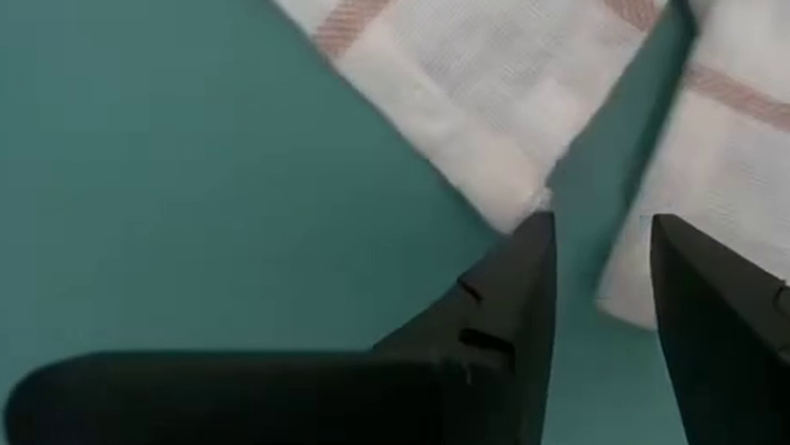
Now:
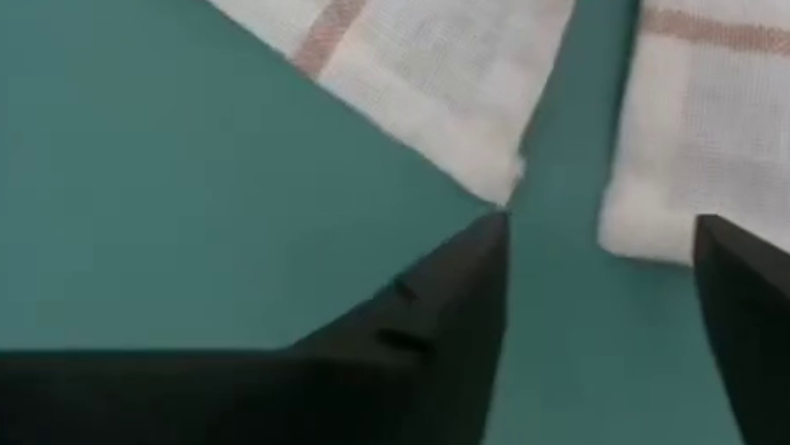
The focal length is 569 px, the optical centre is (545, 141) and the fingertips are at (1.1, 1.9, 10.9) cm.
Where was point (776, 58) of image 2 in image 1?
out of view
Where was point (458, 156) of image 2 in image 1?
[477, 177]
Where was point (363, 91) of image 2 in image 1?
[385, 86]
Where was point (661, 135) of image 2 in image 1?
[686, 197]
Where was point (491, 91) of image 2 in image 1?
[531, 113]
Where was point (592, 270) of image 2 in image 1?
[587, 332]
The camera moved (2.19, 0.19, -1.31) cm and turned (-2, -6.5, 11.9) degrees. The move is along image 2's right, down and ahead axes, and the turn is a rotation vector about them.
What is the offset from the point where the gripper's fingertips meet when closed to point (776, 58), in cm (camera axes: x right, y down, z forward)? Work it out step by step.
Same point in image 1: out of view, so can't triangulate
Estimated depth: about 14.8 cm
Right of the camera = (x - centre x) * depth / focal length = (776 - 545) * 14.8 / 569 = 6.0 cm
Down from the camera = (y - centre y) * depth / focal length = (58 - 141) * 14.8 / 569 = -2.2 cm
Offset = (right, down, depth) - fingertips = (6.0, -2.2, 14.8) - (1.1, 1.9, 10.9) = (4.9, -4.1, 3.9) cm
Between the fingers? no
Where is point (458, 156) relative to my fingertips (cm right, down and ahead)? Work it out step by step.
Same point in image 1: (477, 177)
Lens distortion: small
Without the rotation = (477, 177) rotated by (2, 6.5, -11.9) degrees = (548, 164)
Disparity in x = 548 - 458 = 90 px
Pixels from centre = 548 - 545 = 3 px
Depth = (focal length * move right - pixels from centre * move ahead) / disparity = (569 * 2.19 - 3 * (-1.31)) / 90 = (1246.11 - (-3.93)) / 90 = 1250.04 / 90 = 13.9 cm
Right of the camera = (x - centre x) * depth / focal length = (458 - 545) * 13.9 / 569 = -2.1 cm
Down from the camera = (y - centre y) * depth / focal length = (156 - 141) * 13.9 / 569 = 0.4 cm
Offset = (right, down, depth) - fingertips = (-2.1, 0.4, 13.9) - (1.1, 1.9, 10.9) = (-3.2, -1.5, 3.0) cm
Between the fingers? no
